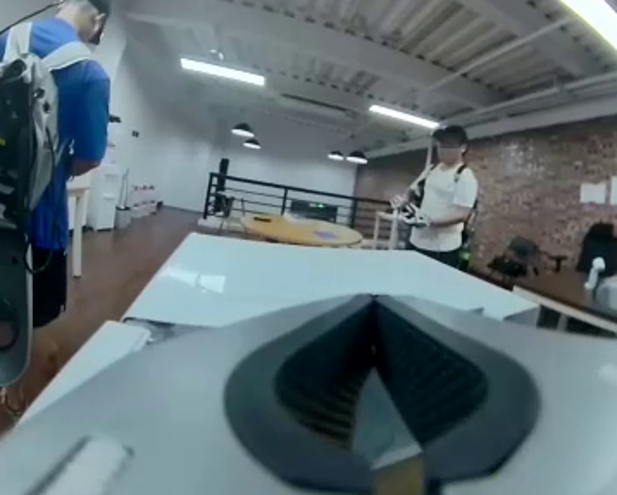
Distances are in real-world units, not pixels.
distance from the spot at column 486, row 99 to the spot at column 523, row 257 is roughly 2.2 meters
Along the camera's viewing axis, the spot at column 523, row 257 is 2.6 meters out.
The camera is separated from the spot at column 486, row 99 by 2.6 meters.
